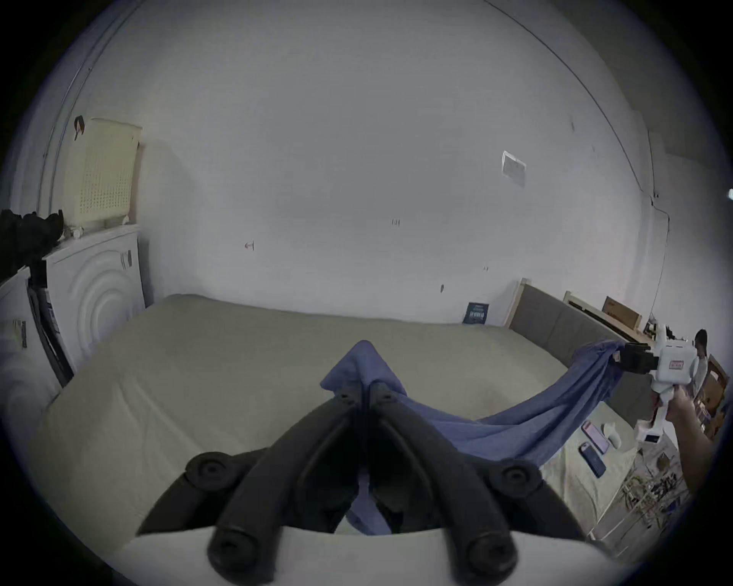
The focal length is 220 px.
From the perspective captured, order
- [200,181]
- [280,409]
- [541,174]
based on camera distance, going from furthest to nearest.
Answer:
[541,174]
[200,181]
[280,409]

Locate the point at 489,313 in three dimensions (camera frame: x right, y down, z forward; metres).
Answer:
(0.798, 0.128, 1.270)

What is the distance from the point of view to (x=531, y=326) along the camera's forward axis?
1046 mm

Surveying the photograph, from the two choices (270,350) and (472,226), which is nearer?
(270,350)

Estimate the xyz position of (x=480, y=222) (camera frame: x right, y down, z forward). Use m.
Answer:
(0.620, -0.387, 1.038)

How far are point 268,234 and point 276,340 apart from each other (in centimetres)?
46.1

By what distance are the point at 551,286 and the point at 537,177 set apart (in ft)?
2.82

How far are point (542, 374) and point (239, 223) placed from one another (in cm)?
150.9

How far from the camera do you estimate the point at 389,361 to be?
2.392 feet

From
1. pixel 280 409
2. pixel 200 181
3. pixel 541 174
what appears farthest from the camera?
pixel 541 174

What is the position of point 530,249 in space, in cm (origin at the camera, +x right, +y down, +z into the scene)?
(109.4, -29.7, 117.0)

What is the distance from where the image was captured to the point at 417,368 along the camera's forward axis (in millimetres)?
718

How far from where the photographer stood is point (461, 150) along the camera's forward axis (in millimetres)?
869

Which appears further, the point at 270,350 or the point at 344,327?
the point at 344,327

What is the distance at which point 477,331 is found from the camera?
1.12 m

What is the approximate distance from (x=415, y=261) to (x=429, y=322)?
1.221ft

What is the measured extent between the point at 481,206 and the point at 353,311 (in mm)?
886

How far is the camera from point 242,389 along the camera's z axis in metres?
0.46

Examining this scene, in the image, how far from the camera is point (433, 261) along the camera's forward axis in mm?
1064

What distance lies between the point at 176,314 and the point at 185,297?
7.50 inches

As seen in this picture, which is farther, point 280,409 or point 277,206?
point 277,206

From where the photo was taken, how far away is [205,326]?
0.65 m

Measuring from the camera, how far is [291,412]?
0.44m
